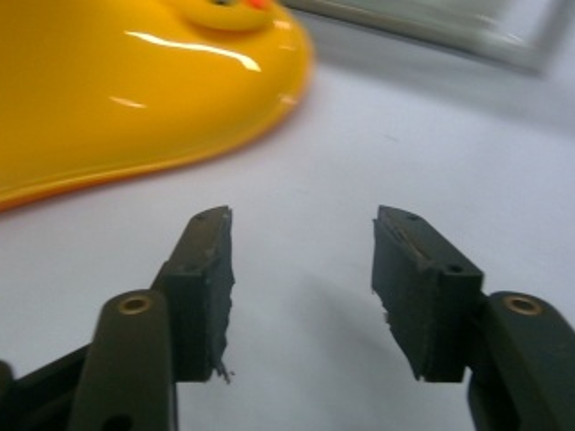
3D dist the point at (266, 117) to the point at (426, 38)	9.9 centimeters.
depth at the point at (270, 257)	14.3 centimeters.
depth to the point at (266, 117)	17.4 centimeters.
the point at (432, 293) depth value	7.2 centimeters.
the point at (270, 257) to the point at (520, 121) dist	12.4 centimeters.
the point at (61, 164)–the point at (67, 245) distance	3.5 centimeters.
